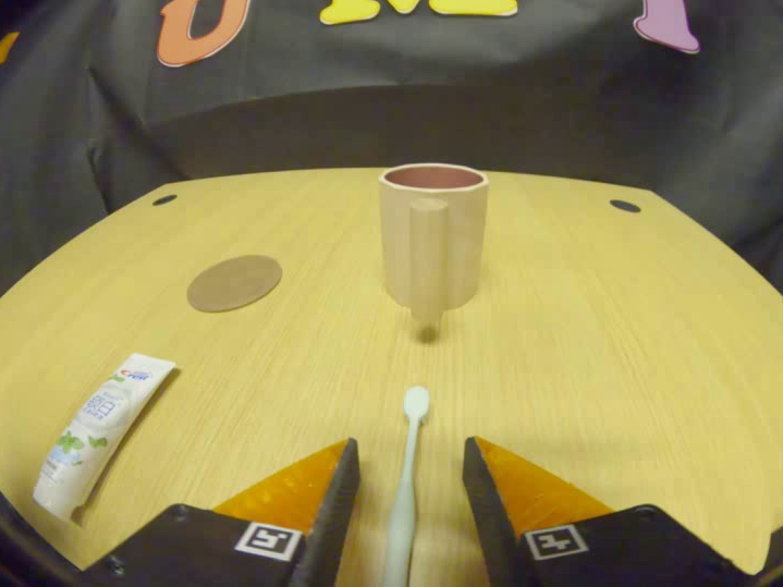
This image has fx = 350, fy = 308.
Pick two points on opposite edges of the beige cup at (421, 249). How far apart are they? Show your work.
Actual span ~ 7.0 cm
Edge pixels: (382, 249), (482, 249)
Apparent span = 482 - 382 = 100 px
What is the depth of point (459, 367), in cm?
20.1
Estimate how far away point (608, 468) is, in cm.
13.7
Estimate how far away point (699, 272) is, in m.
0.30
